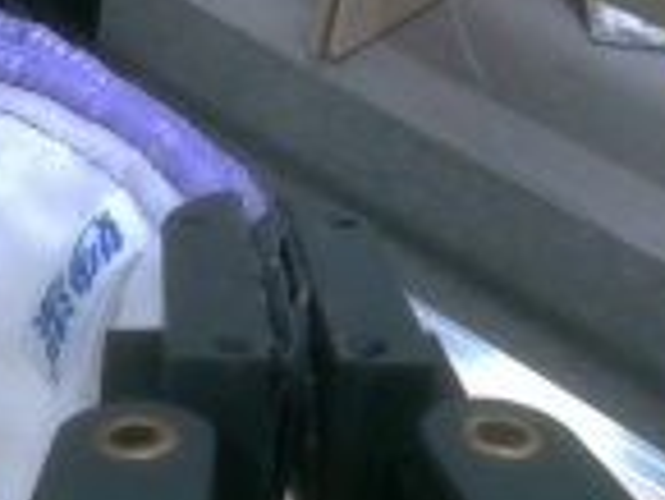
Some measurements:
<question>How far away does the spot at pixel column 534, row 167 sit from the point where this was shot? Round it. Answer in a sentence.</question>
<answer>The image puts the spot at pixel column 534, row 167 at a depth of 176 centimeters.</answer>
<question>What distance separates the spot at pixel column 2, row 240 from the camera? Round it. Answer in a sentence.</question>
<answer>The z-distance from the camera to the spot at pixel column 2, row 240 is 14 centimeters.</answer>
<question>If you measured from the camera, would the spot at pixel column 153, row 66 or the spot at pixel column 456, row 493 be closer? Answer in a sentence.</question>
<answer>For the spot at pixel column 153, row 66 versus the spot at pixel column 456, row 493, closer to the camera is the spot at pixel column 456, row 493.</answer>
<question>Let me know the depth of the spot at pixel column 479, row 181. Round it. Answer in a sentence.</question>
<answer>The depth of the spot at pixel column 479, row 181 is 170 centimeters.</answer>
